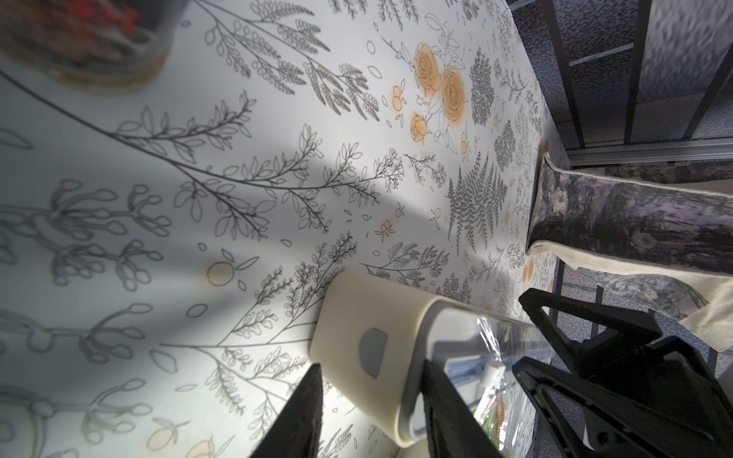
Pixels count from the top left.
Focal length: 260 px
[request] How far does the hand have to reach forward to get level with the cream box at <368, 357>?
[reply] 0.9 centimetres
